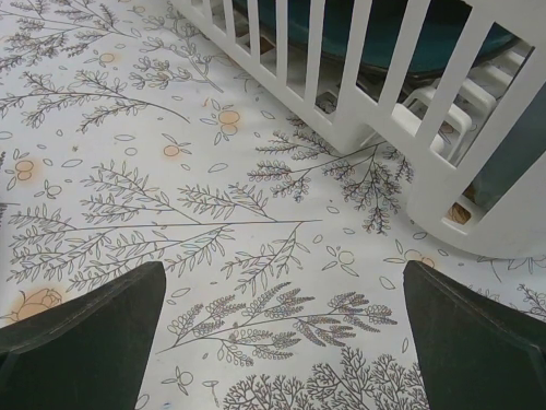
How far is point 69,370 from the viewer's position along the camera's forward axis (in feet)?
0.28

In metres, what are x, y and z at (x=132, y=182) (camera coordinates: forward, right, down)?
(0.236, -0.076, -0.012)

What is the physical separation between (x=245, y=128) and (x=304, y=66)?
5.6cm

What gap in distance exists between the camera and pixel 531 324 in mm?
88

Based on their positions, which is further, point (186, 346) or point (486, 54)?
point (486, 54)

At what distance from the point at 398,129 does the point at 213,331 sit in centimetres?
12.3

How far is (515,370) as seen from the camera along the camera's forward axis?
0.07 m

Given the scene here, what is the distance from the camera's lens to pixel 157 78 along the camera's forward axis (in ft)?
0.92

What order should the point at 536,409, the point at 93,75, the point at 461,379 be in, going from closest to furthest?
the point at 536,409, the point at 461,379, the point at 93,75

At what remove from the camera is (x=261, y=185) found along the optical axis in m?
0.24

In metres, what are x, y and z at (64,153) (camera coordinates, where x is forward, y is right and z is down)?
(0.242, -0.116, -0.028)

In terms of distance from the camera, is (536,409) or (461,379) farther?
(461,379)

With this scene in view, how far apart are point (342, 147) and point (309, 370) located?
116 mm

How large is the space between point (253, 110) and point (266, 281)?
11.3 centimetres

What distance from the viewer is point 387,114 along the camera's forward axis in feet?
0.61

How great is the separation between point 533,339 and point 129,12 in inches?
12.65

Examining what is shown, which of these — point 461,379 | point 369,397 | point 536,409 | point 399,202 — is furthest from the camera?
point 399,202

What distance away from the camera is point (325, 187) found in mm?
244

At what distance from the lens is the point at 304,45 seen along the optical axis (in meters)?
0.21

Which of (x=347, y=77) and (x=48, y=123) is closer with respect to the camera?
(x=347, y=77)

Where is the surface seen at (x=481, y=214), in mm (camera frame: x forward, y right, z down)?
(196, 97, 5)

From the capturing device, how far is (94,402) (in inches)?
3.82

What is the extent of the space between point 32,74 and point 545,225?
0.969 ft
